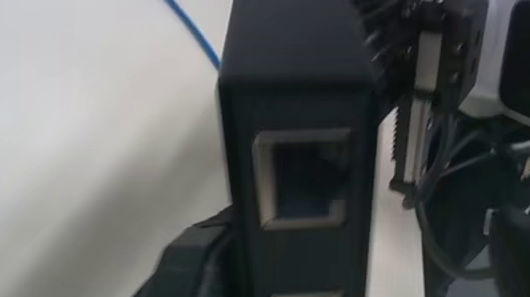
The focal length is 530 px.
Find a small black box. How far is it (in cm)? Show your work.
Location: (297, 91)
Endpoints: (230, 181), (372, 165)
Size in the image = sqrt((372 - 230)**2 + (181 - 165)**2) = 143 px
Actual size ~ 2.1 cm
Depth = focal length * actual size / size in the image = 530 * 2.1 / 143 = 7.8 cm
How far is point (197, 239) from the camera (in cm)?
8.8
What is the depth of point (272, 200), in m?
0.080
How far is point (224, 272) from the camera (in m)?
0.086
